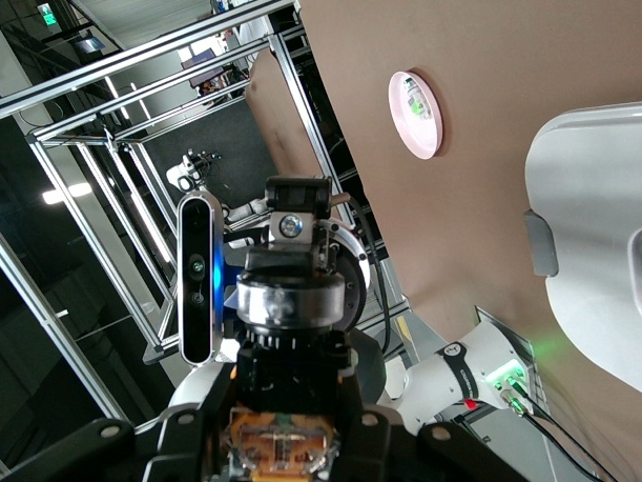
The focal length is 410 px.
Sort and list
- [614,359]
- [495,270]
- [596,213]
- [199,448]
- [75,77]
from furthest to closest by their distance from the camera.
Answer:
[75,77]
[495,270]
[614,359]
[596,213]
[199,448]

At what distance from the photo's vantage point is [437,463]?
0.101 metres

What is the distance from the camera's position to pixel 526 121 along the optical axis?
0.554 meters

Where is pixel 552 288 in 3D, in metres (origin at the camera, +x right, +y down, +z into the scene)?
(0.224, 0.046, 0.393)

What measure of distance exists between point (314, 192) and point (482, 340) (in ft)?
2.836

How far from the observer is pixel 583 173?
302mm

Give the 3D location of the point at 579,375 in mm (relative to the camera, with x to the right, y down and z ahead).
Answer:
(446, 231, 700)

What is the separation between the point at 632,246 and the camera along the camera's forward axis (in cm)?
28.8

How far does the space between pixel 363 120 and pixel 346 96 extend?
0.101m

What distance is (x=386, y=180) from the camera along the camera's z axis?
1.211 m

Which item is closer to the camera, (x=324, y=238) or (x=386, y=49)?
(x=324, y=238)

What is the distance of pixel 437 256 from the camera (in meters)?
1.081

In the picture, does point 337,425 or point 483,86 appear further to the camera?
point 483,86

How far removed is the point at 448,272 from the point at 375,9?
641 millimetres

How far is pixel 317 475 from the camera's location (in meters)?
0.126

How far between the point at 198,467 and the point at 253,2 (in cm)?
142.1

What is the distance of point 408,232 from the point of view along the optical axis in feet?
4.024

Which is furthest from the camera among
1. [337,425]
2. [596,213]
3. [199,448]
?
[596,213]

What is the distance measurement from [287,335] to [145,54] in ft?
4.397

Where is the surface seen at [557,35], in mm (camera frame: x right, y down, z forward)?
(264, -230, 451)

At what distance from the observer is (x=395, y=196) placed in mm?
1191

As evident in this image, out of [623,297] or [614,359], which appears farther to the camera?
[614,359]

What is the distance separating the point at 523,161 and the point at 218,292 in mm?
552
